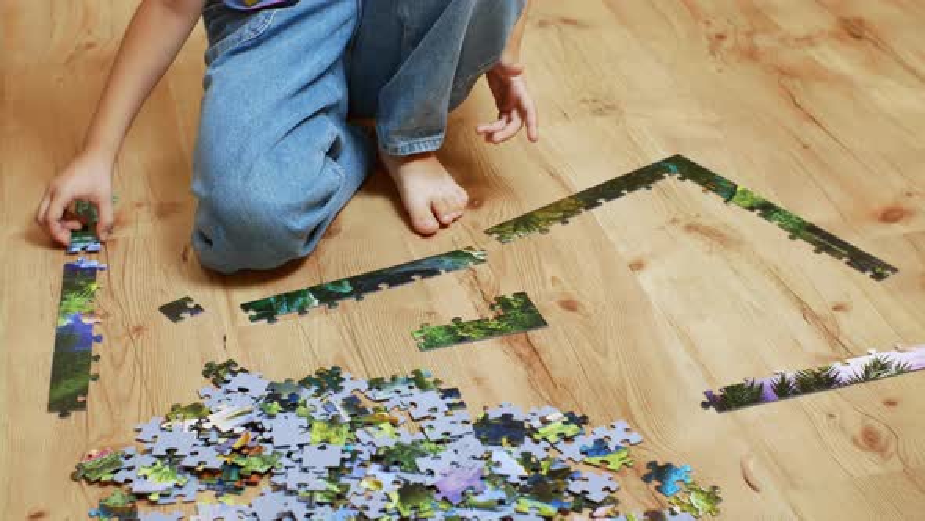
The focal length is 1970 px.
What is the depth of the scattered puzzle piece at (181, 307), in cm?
138.5
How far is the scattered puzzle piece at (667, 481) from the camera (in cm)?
125.5
